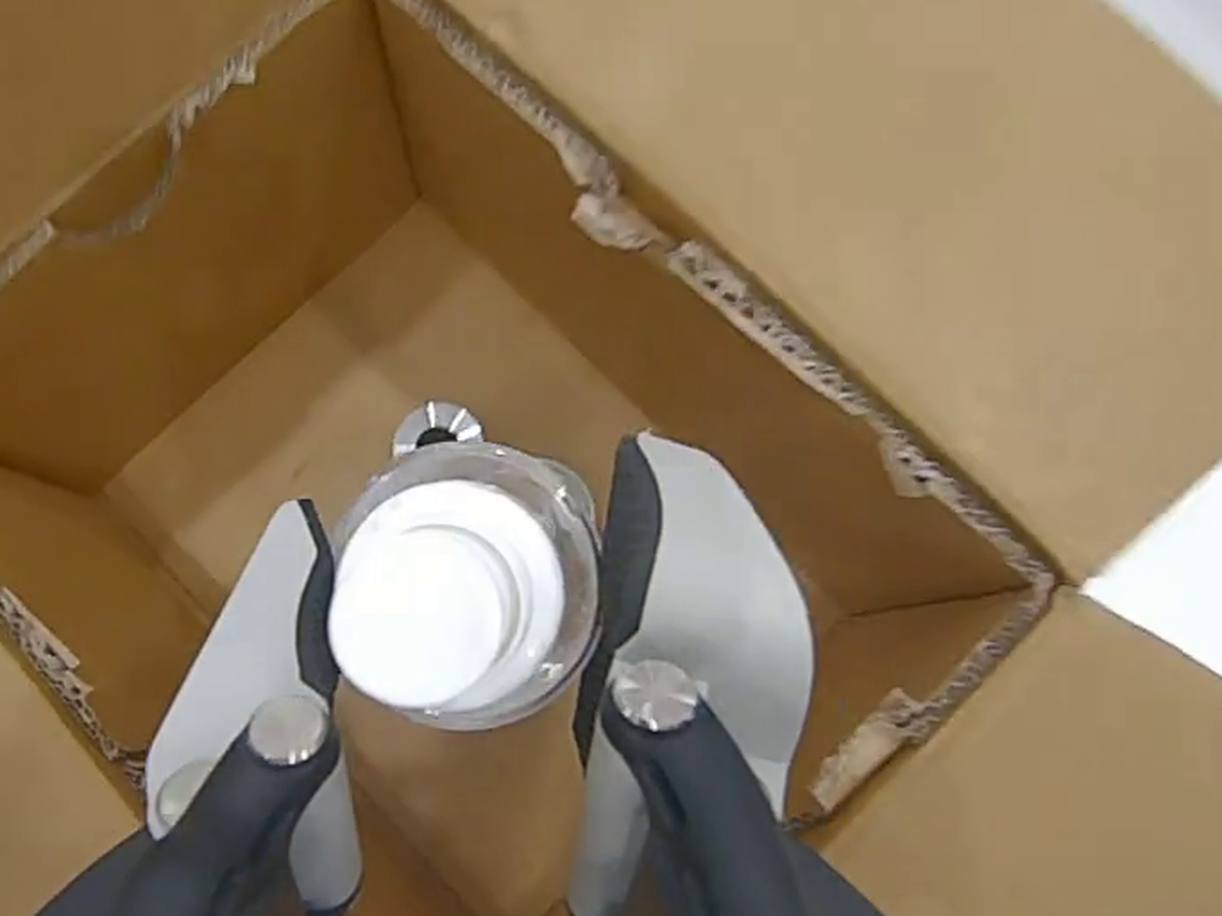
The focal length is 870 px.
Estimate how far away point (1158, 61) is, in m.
0.237
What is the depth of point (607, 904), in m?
0.090
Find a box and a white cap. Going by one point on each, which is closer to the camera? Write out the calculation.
Box: at (632, 117), depth ≈ 26.8 cm
White cap: at (453, 602), depth ≈ 9.1 cm
Depths: 9.1 < 26.8
Closer to the camera: white cap
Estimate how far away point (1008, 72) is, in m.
0.245
